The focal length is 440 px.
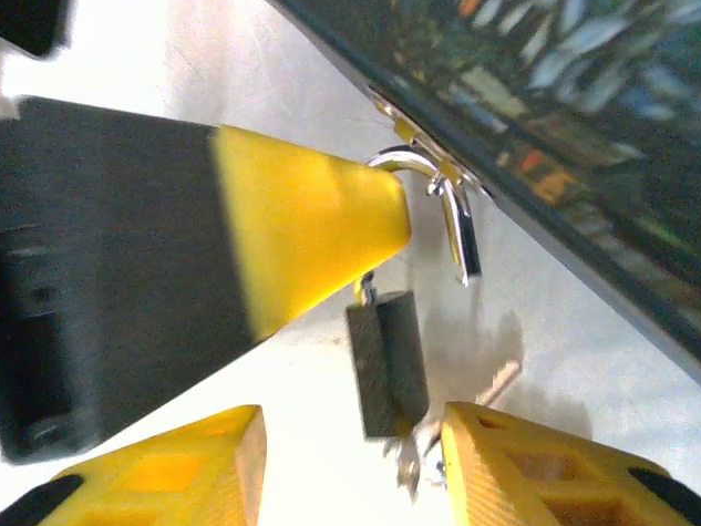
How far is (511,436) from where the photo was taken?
74mm

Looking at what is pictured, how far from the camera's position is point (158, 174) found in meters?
0.064

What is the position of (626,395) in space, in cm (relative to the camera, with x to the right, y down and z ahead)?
(6.8, 3.3, 10.6)

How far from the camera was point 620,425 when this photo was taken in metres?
0.106

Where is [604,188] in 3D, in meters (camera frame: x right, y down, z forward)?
(0.027, -0.008, 0.046)

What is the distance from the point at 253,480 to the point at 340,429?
56 mm

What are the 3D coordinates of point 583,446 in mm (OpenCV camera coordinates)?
(38, 30, 70)

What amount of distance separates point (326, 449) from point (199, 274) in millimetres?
94

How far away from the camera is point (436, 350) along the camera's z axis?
0.126 metres

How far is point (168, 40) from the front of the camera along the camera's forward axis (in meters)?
0.176

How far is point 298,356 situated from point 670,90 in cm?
12.2

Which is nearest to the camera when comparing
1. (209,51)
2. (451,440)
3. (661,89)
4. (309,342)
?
(661,89)

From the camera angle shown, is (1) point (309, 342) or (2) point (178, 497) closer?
(2) point (178, 497)

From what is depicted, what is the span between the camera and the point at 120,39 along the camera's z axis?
0.189 metres

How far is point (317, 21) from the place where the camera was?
63mm

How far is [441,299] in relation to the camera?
0.126 m

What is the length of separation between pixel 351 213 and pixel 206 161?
0.026m

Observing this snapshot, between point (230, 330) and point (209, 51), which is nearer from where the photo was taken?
point (230, 330)

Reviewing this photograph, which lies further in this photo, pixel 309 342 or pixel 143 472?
pixel 309 342

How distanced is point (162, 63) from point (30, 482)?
19.7 cm

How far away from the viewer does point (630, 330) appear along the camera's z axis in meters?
0.107

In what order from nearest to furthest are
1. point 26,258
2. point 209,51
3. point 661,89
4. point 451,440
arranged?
point 661,89
point 26,258
point 451,440
point 209,51

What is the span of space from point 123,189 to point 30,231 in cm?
1.5
